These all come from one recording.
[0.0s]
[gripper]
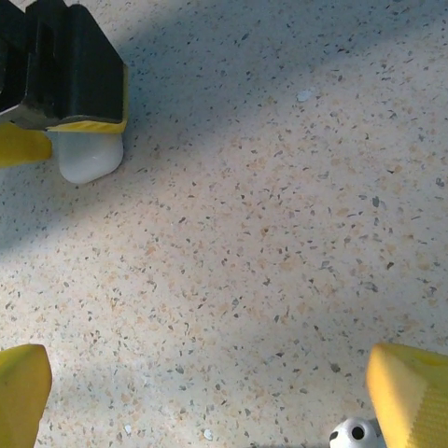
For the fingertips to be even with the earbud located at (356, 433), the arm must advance 0.5 inches.
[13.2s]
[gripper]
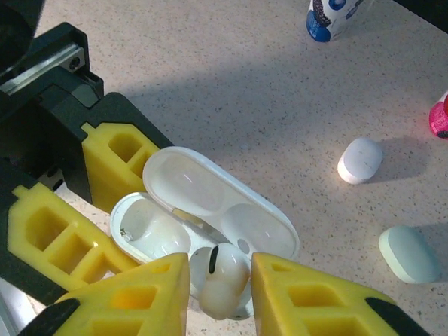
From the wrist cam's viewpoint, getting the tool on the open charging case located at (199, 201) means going up.
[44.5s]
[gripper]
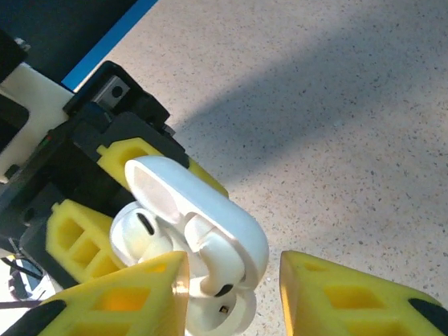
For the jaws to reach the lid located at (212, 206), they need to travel 0.2 inches to the left, 0.7 inches up and 0.3 inches forward.
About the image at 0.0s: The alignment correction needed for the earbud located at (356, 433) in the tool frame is 2.1 inches to the right and 1.9 inches down.
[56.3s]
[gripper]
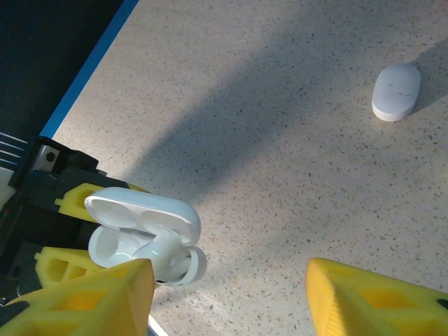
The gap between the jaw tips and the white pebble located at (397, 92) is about 10.9 inches.
